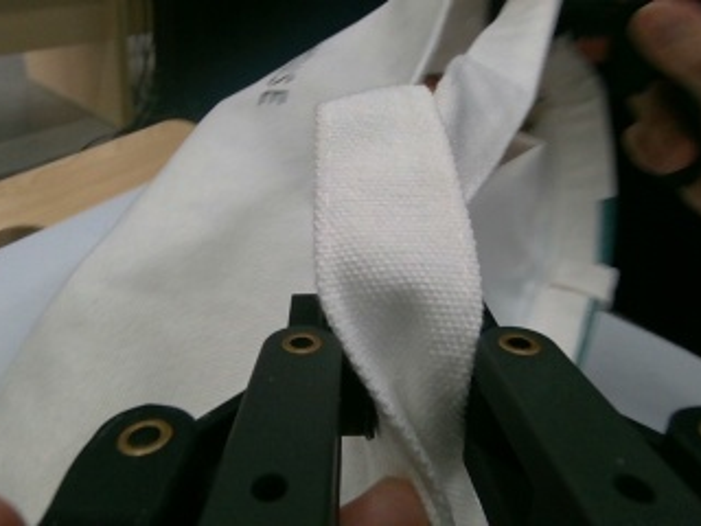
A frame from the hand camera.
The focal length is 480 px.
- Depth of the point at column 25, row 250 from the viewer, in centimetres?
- Roughly 32.1 centimetres.
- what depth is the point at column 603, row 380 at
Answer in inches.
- The point at column 603, row 380 sits about 13.7 inches away.
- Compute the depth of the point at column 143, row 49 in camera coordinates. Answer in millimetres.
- I'd estimate 1590 millimetres.
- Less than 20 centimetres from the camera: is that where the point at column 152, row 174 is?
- no
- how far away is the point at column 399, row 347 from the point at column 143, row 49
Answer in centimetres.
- It's about 183.1 centimetres.
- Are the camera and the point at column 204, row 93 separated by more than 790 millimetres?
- yes
